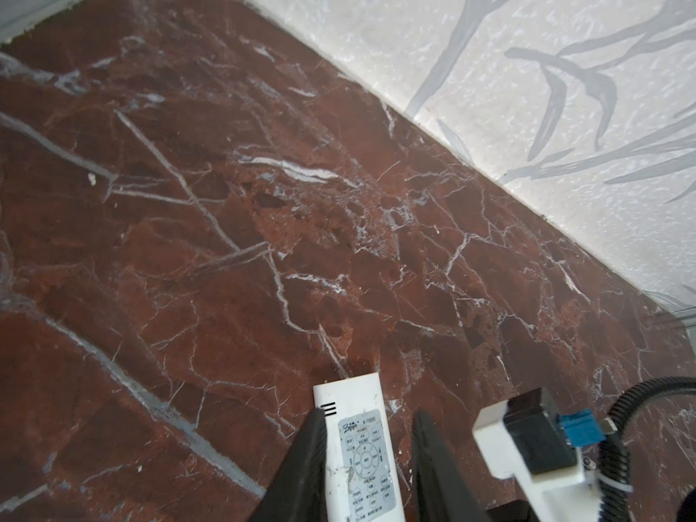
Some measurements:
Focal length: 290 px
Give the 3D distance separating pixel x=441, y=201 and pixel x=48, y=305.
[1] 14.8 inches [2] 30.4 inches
1
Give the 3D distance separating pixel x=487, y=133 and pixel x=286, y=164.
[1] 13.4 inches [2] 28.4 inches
1
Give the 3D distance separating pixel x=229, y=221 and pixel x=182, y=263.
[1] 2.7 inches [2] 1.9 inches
2
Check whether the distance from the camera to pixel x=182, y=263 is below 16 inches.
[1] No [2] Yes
2
